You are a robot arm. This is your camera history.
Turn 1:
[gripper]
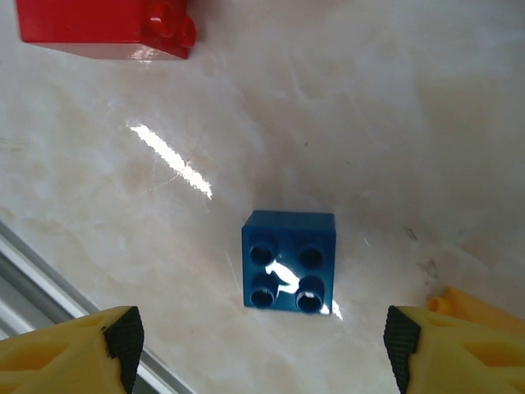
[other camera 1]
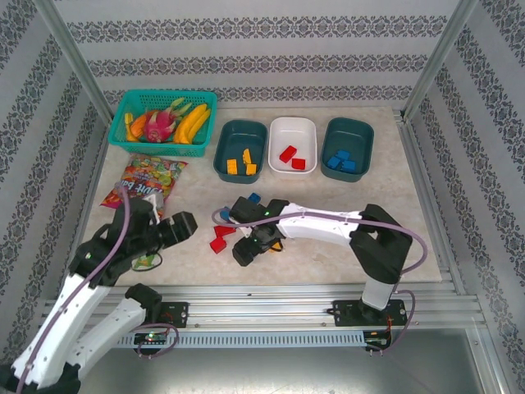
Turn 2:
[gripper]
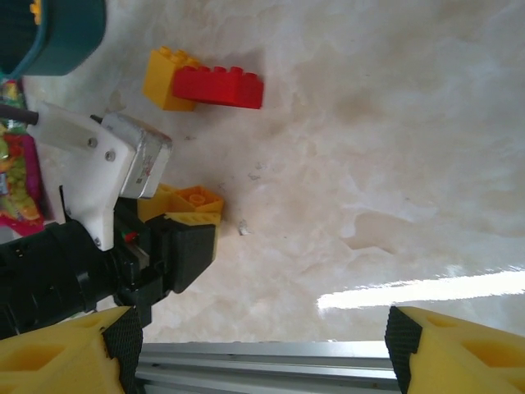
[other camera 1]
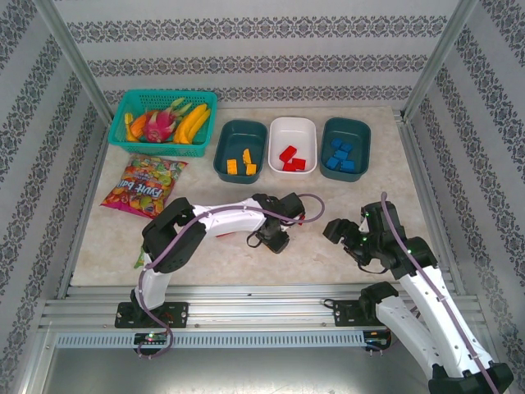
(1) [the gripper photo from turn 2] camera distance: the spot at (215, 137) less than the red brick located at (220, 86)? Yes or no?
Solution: No
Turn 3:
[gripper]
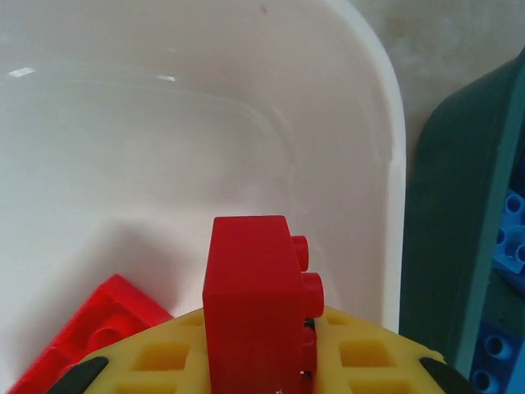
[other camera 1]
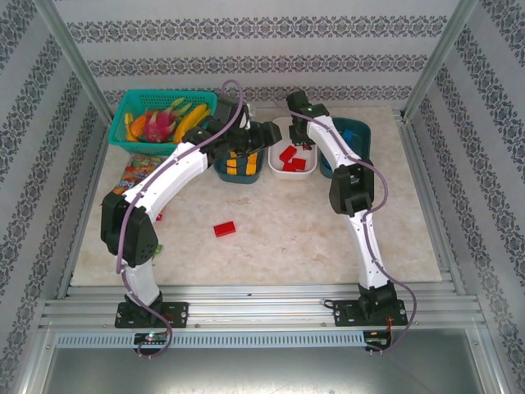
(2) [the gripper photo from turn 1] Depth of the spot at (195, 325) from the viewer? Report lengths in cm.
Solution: 14.6
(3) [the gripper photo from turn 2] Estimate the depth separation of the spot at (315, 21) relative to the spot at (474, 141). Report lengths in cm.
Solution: 3.8
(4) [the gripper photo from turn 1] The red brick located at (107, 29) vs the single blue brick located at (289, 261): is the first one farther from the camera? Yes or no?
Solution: No
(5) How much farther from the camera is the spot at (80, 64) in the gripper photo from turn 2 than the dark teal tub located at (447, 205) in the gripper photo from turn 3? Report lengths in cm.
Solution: 26.7
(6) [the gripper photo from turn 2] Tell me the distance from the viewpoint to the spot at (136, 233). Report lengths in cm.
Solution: 20.1
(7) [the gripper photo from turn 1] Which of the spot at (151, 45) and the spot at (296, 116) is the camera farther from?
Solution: spot at (296, 116)
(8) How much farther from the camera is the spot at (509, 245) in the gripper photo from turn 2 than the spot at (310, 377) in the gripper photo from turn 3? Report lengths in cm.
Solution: 9.3
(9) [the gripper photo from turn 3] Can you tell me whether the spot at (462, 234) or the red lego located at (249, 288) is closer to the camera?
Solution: red lego located at (249, 288)
